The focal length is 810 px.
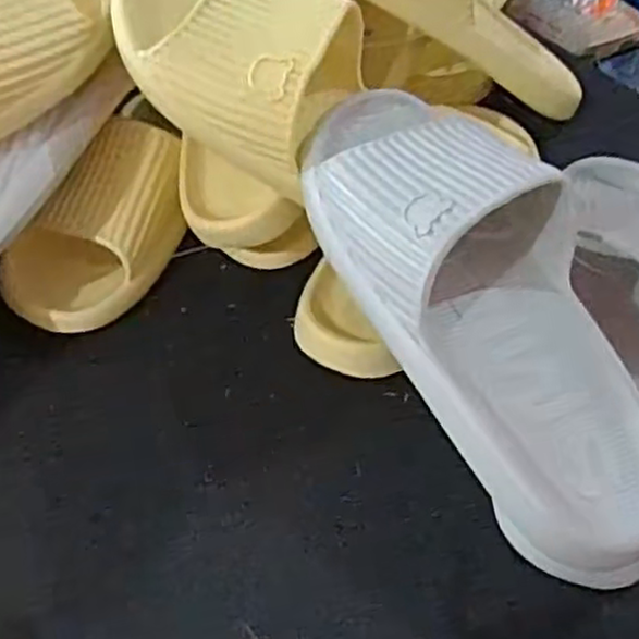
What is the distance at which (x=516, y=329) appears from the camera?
15.53 inches

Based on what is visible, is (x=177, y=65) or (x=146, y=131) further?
(x=146, y=131)

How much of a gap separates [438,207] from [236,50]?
0.142m

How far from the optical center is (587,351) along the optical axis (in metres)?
0.393

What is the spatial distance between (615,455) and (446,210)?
0.450 ft

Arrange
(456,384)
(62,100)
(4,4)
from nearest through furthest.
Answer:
(456,384)
(4,4)
(62,100)

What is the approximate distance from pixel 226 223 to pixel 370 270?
0.421 feet

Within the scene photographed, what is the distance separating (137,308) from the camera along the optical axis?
0.507 metres

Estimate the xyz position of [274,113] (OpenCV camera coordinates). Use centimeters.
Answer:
(-2.3, -10.8, 42.7)

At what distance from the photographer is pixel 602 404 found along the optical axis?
1.253 feet

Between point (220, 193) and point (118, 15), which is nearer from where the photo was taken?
point (118, 15)

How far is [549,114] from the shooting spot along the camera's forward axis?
1.951ft

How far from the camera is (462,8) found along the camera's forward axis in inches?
20.75

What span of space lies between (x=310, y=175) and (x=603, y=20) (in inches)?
17.82

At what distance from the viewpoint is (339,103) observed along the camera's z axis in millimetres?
478

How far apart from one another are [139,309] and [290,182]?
13.0 cm

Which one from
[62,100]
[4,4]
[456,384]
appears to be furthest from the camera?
[62,100]

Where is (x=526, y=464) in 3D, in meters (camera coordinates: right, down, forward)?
(0.094, 0.066, 0.369)

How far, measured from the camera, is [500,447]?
37.2 cm

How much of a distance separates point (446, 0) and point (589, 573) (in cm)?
36.2

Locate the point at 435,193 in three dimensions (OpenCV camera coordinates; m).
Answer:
(0.056, -0.061, 0.387)

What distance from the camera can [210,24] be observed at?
1.421 ft
